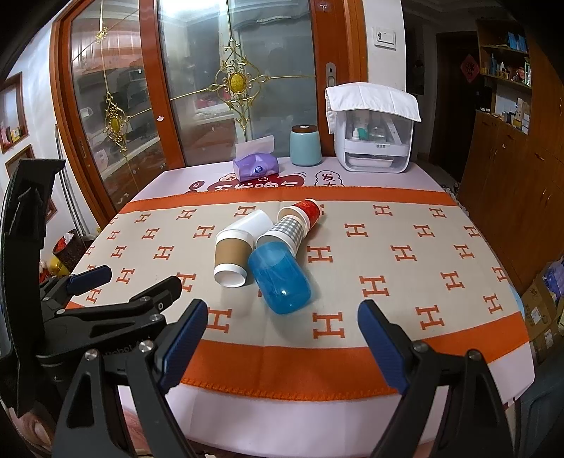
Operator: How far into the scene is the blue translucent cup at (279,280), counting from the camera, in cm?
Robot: 30.5 centimetres
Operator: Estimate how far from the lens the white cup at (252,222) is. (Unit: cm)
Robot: 40.3 centimetres
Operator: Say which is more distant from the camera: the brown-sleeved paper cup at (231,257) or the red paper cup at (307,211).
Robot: the red paper cup
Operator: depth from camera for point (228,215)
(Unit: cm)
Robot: 52.3 centimetres
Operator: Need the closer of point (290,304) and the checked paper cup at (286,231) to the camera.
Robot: point (290,304)
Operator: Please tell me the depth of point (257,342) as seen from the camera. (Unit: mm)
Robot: 283 millimetres
